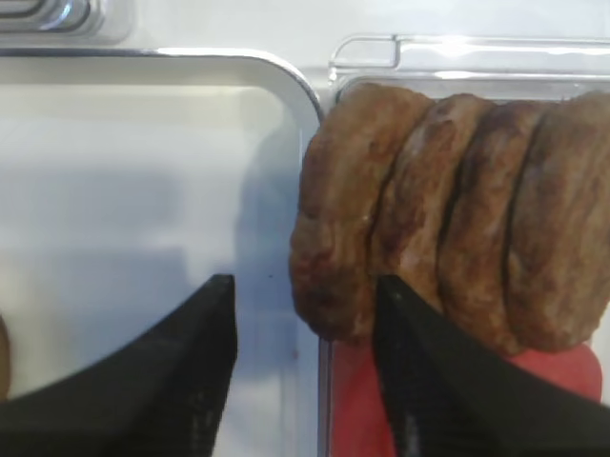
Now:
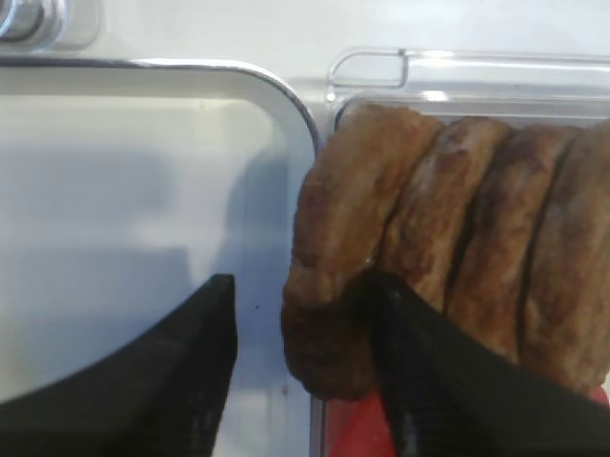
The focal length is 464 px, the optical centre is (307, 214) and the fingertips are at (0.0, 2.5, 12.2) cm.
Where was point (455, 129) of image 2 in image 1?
[443, 104]
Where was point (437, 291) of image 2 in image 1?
[429, 245]
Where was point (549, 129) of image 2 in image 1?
[528, 103]
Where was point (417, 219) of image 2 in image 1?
[410, 180]
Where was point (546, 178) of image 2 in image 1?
[523, 143]
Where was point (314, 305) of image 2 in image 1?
[316, 250]
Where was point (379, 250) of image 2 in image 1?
[377, 210]
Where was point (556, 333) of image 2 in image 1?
[535, 281]
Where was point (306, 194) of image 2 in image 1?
[310, 155]
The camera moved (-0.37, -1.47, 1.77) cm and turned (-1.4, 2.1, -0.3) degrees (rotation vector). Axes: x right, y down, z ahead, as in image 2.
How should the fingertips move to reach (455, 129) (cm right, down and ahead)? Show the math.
Same point in image 1: (443, 104)
Lens distortion: small
With the camera's turn undone = (443, 104) rotated by (1.4, -2.1, 0.3) degrees = (426, 94)
Parallax in y = 94 - 129 = -35 px
Pixels from centre = 94 - 214 = -120 px
Depth = (focal length · move down - pixels from centre · move ahead) / parallax = (464 · (-1.47) - (-120) · 1.77) / (-35) = (-682.08 - (-212.4)) / (-35) = -469.68 / (-35) = 13.4 cm
Right of the camera = (x - centre x) · depth / focal length = (455 - 307) · 13.4 / 464 = 4.3 cm
Down from the camera = (y - centre y) · depth / focal length = (129 - 214) · 13.4 / 464 = -2.5 cm
From the fingertips = (right, down, depth) - fingertips = (4.3, -2.5, 13.4) - (0.0, 2.5, 12.2) = (4.3, -5.0, 1.2) cm
Would closing now pinch that exact spot? no
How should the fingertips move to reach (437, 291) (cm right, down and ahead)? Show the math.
Same point in image 1: (429, 245)
Lens distortion: small
With the camera's turn undone = (429, 245) rotated by (1.4, -2.1, 0.3) degrees = (411, 234)
Parallax in y = 234 - 291 = -57 px
Pixels from centre = 234 - 214 = 20 px
Depth = (focal length · move down - pixels from centre · move ahead) / parallax = (464 · (-1.47) - 20 · 1.77) / (-57) = (-682.08 - 35.4) / (-57) = -717.48 / (-57) = 12.6 cm
Right of the camera = (x - centre x) · depth / focal length = (437 - 307) · 12.6 / 464 = 3.5 cm
Down from the camera = (y - centre y) · depth / focal length = (291 - 214) · 12.6 / 464 = 2.1 cm
From the fingertips = (right, down, depth) - fingertips = (3.5, 2.1, 12.6) - (0.0, 2.5, 12.2) = (3.5, -0.4, 0.4) cm
Would closing now pinch that exact spot? maybe
